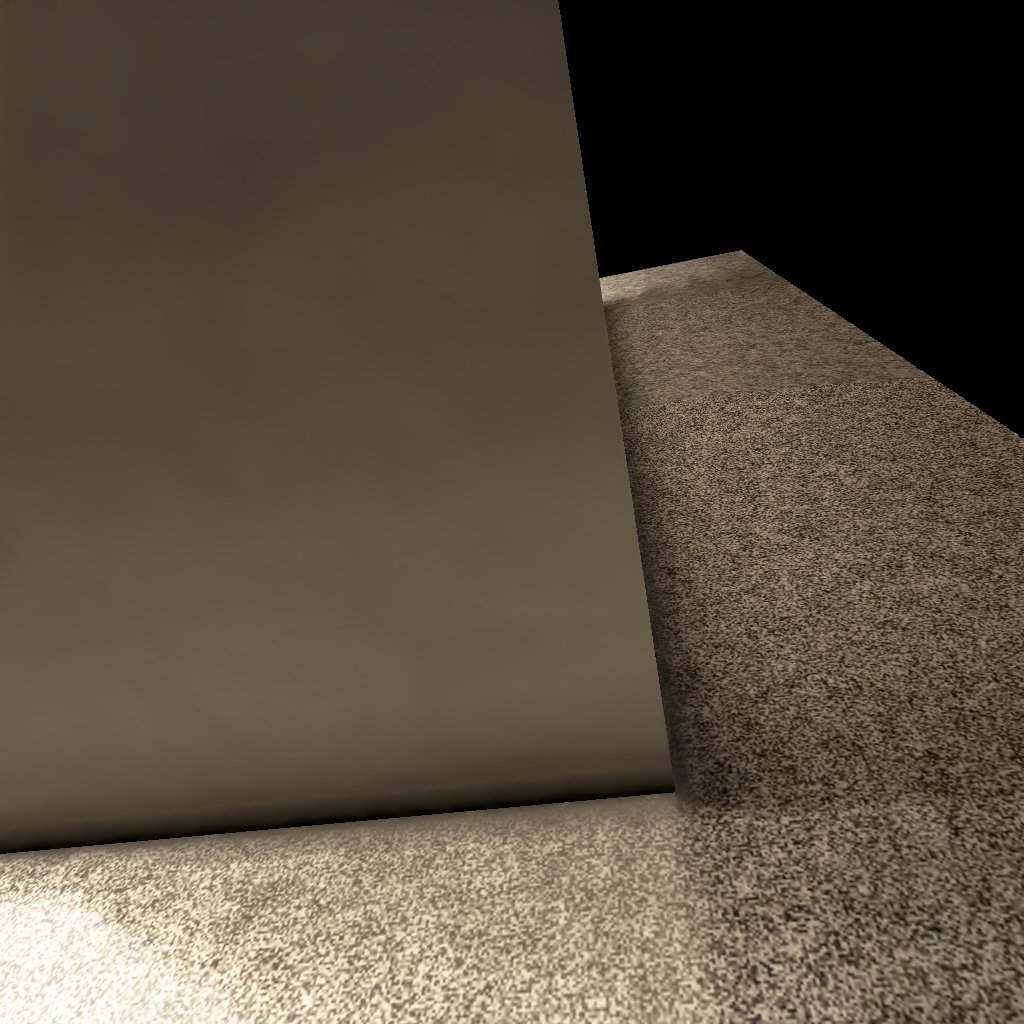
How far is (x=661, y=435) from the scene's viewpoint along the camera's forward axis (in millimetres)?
3559

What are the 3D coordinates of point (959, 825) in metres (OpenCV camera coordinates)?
(0.886, 0.621, 1.467)

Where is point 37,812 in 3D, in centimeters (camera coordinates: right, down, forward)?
(-119.1, 75.4, 186.0)

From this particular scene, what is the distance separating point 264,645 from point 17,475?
0.571 meters

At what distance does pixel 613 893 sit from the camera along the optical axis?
1.489 metres

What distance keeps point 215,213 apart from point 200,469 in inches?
18.17

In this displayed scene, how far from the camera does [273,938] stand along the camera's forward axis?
1.555 m

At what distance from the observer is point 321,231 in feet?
3.872

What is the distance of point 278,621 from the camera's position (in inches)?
60.52

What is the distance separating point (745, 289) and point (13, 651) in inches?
219.36

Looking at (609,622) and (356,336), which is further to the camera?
(609,622)

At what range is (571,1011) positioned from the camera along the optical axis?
4.281 ft

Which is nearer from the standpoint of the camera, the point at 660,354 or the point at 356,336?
the point at 356,336

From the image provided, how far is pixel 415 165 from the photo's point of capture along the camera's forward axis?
1127 mm

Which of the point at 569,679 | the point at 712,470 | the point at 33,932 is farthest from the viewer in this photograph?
the point at 712,470

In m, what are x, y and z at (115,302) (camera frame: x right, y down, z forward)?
(-0.672, -0.355, 1.255)

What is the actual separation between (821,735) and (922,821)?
0.284 metres

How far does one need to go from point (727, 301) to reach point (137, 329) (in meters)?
5.102

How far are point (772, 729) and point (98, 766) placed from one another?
5.308ft

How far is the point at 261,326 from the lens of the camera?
1.257m

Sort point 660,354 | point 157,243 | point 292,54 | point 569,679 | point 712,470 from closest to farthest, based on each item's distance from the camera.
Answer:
point 292,54 < point 157,243 < point 569,679 < point 712,470 < point 660,354

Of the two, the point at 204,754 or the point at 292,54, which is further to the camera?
the point at 204,754

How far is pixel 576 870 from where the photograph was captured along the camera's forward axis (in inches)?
61.12
